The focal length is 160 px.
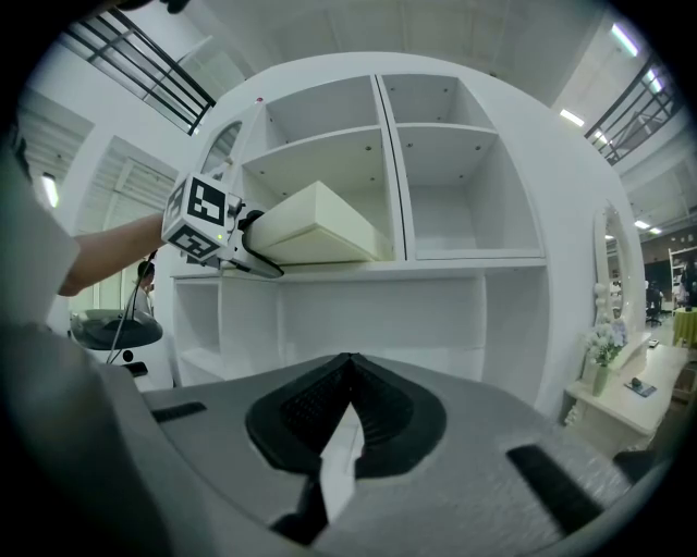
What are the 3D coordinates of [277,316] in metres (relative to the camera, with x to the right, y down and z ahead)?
(-0.264, 0.156, 0.547)

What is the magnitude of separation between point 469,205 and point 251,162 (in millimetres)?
697

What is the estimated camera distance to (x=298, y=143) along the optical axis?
13.24 inches

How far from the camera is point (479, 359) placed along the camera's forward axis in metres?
0.422

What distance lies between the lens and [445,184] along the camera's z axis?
1.597ft

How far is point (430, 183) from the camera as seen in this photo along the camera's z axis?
0.492 meters

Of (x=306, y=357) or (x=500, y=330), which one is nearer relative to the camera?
(x=500, y=330)

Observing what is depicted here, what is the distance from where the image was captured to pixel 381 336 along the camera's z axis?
1.615 feet

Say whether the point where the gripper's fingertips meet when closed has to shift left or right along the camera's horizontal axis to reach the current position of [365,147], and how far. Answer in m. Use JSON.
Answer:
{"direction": "right", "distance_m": 0.043}

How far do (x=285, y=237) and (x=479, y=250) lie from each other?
304mm

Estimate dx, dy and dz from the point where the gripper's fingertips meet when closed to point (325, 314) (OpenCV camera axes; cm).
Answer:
(-8.0, 8.8, 42.6)

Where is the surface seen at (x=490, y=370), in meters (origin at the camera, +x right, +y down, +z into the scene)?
(0.426, 0.300, 0.368)

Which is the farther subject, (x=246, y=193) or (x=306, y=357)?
(x=306, y=357)

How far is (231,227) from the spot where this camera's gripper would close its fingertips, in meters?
0.222

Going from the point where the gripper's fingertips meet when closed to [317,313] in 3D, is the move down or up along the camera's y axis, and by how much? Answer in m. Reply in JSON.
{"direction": "down", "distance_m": 0.087}

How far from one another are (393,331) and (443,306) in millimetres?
174

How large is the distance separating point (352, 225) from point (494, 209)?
412 millimetres

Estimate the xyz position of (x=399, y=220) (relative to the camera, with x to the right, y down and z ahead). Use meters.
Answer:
(0.082, -0.090, 0.269)

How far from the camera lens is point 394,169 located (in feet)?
0.920

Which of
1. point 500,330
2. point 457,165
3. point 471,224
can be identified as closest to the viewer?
point 500,330

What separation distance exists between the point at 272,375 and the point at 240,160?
0.554 m

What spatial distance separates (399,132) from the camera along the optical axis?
0.304m

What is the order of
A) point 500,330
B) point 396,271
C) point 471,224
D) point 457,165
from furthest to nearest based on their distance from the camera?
1. point 471,224
2. point 457,165
3. point 500,330
4. point 396,271

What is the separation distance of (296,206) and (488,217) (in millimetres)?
497

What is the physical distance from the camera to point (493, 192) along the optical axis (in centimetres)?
32.7

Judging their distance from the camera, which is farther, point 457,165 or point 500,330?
point 457,165

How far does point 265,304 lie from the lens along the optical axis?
0.489 meters
